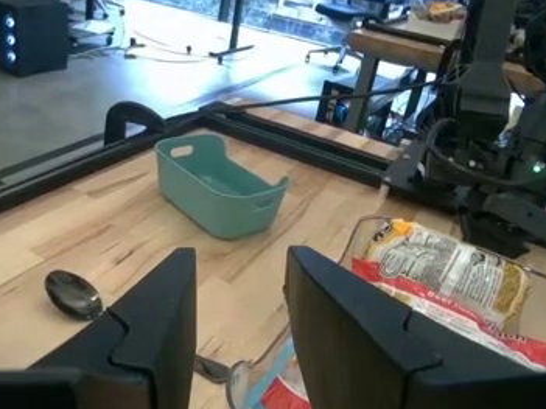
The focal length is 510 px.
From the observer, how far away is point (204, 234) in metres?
0.546

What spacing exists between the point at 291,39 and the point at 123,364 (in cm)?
532.0

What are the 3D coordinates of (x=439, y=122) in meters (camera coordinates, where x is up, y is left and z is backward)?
(0.101, -0.199, -0.642)

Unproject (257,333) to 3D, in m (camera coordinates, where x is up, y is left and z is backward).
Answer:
(-0.108, 0.015, -0.431)

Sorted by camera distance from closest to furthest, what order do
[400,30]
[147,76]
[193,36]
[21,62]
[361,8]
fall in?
[400,30] → [21,62] → [147,76] → [361,8] → [193,36]

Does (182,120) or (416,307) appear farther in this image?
(182,120)

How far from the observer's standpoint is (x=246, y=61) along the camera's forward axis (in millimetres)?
4678

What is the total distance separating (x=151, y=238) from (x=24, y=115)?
2784 millimetres

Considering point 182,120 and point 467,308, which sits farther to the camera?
point 182,120

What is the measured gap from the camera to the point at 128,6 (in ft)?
17.258

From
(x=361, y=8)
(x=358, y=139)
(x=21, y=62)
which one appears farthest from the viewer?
(x=361, y=8)

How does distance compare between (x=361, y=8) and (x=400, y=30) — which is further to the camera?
(x=361, y=8)

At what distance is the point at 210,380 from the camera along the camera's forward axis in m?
0.375

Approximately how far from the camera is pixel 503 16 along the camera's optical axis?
61.9 centimetres

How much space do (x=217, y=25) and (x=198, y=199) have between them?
492.4 cm

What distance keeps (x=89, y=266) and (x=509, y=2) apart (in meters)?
0.556

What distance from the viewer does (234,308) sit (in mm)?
450

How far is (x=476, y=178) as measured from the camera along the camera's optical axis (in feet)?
1.606

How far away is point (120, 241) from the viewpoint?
1.641 feet

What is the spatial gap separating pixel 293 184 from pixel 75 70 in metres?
3.629

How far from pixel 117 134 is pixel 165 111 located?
265.3 cm

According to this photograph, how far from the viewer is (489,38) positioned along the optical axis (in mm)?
625

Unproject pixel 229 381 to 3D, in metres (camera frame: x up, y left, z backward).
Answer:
(-0.125, 0.032, -0.360)
